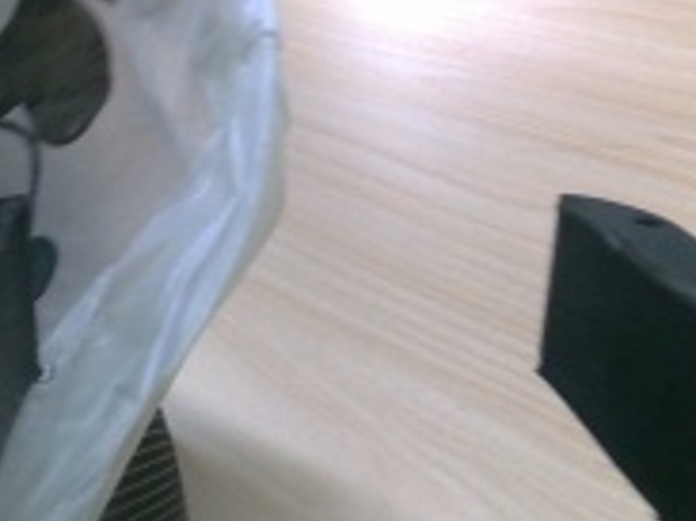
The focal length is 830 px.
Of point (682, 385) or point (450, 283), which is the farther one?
point (450, 283)

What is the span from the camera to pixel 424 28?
39.9 cm

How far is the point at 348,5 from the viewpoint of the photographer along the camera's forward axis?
41.8cm

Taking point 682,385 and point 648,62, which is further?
point 648,62

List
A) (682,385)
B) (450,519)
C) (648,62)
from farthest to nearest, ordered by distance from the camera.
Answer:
(648,62) → (450,519) → (682,385)

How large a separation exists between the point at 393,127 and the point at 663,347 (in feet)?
0.898

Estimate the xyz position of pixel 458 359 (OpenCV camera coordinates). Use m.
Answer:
(0.033, 0.031, 0.272)

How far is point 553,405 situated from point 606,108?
143 millimetres

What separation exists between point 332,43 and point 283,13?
42 mm

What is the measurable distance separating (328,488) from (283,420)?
0.027 m

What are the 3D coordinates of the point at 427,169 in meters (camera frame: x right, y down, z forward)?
(0.030, -0.036, 0.333)

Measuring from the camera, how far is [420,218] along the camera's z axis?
315mm

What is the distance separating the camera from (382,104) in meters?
0.362

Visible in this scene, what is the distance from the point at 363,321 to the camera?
0.285m

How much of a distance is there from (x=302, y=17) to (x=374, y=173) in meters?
0.126

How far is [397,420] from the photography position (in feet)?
0.851

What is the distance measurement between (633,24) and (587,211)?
31.7cm

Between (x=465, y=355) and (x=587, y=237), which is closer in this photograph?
(x=587, y=237)

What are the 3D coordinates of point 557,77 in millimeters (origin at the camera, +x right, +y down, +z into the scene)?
(87, -78, 364)

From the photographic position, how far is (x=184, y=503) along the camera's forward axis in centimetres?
23.1

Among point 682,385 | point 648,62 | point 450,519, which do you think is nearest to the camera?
point 682,385

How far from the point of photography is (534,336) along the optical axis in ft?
0.905

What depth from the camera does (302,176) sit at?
336 mm
